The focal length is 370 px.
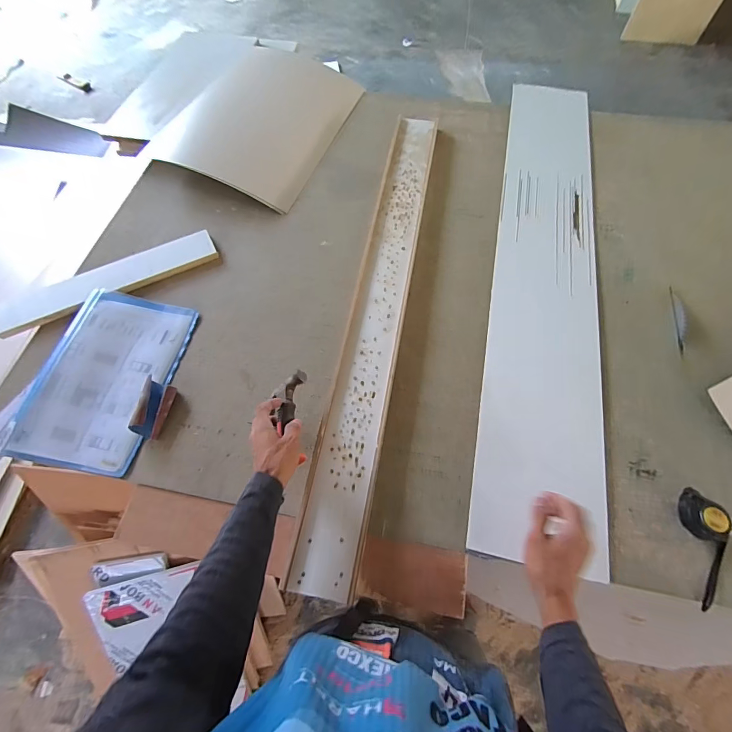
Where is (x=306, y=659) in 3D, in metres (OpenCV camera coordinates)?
(-0.060, 0.298, 0.380)

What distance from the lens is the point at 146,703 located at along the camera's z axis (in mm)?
303

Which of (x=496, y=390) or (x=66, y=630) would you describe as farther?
(x=66, y=630)

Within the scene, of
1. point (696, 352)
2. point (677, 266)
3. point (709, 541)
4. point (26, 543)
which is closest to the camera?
point (709, 541)

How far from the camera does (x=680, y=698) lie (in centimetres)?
105.7

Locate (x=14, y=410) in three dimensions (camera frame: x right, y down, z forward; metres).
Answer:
(-0.629, 0.080, 0.670)

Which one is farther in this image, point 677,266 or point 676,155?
point 676,155

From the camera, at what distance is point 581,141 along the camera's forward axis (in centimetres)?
98.4

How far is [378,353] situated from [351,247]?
0.30 m

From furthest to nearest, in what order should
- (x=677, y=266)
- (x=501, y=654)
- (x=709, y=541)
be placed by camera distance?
(x=501, y=654)
(x=677, y=266)
(x=709, y=541)

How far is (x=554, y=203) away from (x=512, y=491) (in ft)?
2.25

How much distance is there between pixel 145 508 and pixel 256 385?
0.28m

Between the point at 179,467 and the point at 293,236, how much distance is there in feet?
1.81

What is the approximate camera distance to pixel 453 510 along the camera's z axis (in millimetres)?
610

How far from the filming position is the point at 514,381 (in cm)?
70.5

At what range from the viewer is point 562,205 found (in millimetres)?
893

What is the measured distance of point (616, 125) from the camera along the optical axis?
100.7cm

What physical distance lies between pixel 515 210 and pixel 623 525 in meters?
0.69

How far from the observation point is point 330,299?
81.8cm

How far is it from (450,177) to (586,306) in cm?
46.9

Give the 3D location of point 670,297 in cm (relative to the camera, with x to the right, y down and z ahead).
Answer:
(63.2, -14.2, 77.6)

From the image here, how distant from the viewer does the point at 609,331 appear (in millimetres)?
746

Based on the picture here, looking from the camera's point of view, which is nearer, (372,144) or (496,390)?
(496,390)
